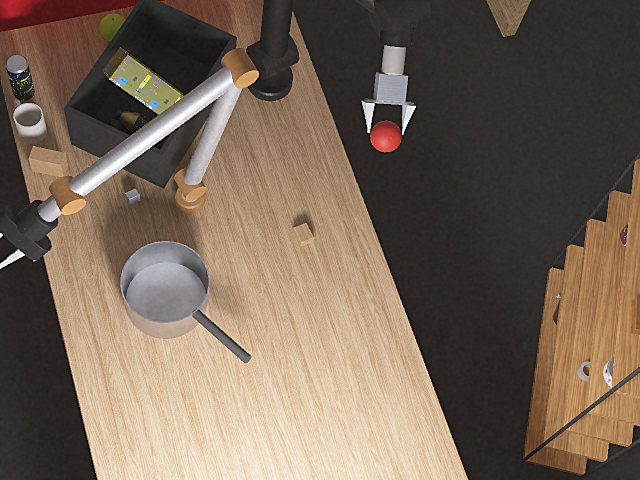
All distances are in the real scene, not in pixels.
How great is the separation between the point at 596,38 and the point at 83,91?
6.540ft

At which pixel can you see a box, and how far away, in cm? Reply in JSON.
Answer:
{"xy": [141, 82], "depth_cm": 245.0}

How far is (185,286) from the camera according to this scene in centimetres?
251.0

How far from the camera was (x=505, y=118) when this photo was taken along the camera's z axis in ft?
11.671

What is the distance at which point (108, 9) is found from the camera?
289.4 cm

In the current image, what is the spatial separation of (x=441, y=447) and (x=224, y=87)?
3.122 ft

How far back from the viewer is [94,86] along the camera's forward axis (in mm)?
2575

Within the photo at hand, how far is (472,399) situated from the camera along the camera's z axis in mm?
3136

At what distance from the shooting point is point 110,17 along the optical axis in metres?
2.725

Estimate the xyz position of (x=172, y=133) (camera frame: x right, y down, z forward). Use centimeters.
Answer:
(-34.6, -25.0, 248.7)

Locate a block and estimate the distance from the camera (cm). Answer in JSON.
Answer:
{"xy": [303, 234], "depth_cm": 257.7}

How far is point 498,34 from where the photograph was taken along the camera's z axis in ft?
12.132

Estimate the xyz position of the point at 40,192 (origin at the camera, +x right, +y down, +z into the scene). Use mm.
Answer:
(-678, -115, 2573)

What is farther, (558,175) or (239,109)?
(558,175)

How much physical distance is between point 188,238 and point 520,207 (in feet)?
4.246

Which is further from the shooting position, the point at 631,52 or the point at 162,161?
the point at 631,52

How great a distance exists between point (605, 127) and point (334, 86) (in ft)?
3.046

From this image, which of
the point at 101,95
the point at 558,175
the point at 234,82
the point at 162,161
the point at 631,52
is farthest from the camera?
the point at 631,52

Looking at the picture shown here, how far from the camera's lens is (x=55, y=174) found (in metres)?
2.587
